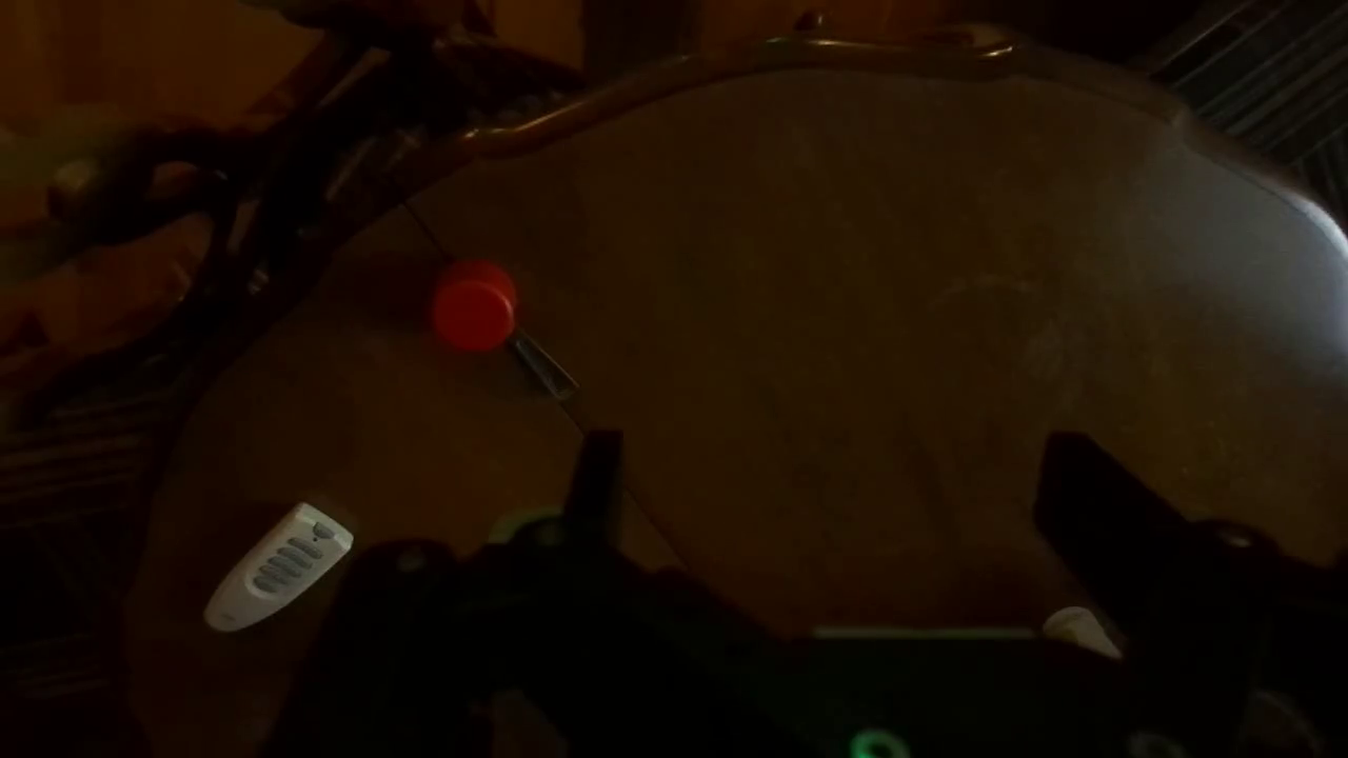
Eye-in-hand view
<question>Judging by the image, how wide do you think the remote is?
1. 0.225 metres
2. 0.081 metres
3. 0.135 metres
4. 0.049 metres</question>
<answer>4.</answer>
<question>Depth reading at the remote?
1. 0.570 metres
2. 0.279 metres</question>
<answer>1.</answer>
